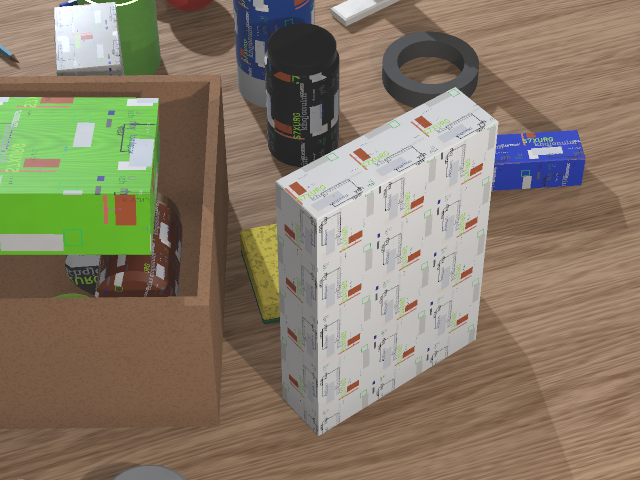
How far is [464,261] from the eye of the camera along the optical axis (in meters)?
1.42

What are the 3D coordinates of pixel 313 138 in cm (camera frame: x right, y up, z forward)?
(-0.7, 10.7, 165.5)

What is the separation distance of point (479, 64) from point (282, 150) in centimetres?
28.1

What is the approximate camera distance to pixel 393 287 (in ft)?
4.50

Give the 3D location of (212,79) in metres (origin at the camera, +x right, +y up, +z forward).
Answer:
(-0.105, 0.156, 1.532)

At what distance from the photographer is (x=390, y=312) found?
1393mm

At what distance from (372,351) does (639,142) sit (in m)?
0.47

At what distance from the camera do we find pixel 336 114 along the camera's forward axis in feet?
5.45

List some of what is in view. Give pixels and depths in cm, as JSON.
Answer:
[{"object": "jar", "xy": [302, 93], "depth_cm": 160.8}]

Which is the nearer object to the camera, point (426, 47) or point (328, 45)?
point (328, 45)

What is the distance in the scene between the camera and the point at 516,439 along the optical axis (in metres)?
1.44

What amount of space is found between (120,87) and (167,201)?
0.468 feet

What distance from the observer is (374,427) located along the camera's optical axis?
145.2cm

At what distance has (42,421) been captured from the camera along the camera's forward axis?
4.740ft

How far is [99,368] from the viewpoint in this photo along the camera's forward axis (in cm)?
139.0

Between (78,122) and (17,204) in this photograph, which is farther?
(78,122)

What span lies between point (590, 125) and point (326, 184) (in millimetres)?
560

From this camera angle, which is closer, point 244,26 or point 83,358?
point 83,358
